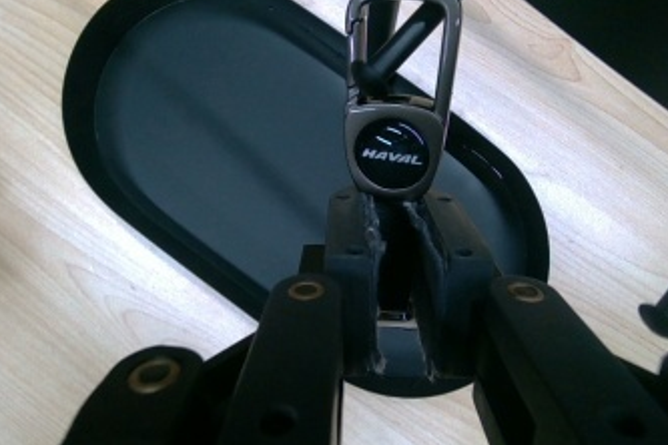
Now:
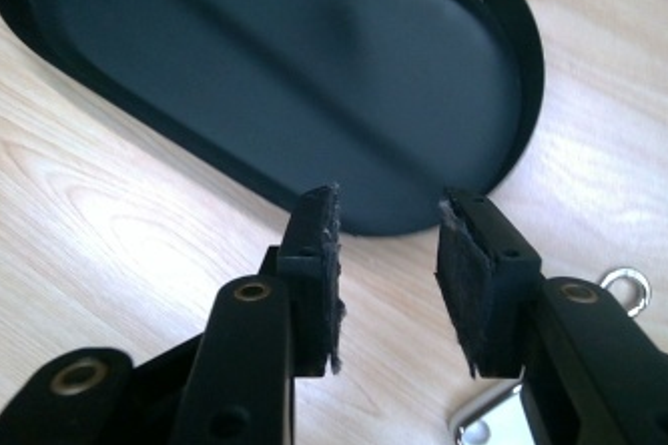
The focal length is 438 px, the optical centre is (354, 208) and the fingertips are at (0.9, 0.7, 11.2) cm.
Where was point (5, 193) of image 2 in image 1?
[67, 311]
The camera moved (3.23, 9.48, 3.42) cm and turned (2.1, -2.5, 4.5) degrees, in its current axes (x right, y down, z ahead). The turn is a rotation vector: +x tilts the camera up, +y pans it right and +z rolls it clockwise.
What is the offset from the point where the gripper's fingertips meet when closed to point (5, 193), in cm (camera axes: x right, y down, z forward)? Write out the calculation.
In image 1: (67, 311)
Lens distortion: small
With the camera's turn undone = (67, 311) rotated by (-2.1, 2.5, -4.5) degrees = (100, 346)
Parallax in y = 346 - 193 = 153 px
Pixels from centre = 346 - 208 = 138 px
Depth = (focal length · move down - pixels from centre · move ahead) / parallax = (438 · 9.48 - 138 · 3.42) / 153 = (4152.24 - 471.96) / 153 = 3680.28 / 153 = 24.1 cm
Right of the camera ≈ -19.5 cm
Down from the camera ≈ -0.8 cm
Offset = (right, down, depth) - fingertips = (-19.5, -0.8, 24.1) - (0.9, 0.7, 11.2) = (-20.4, -1.5, 12.9) cm
If I closed now, would that point be between the fingertips? no
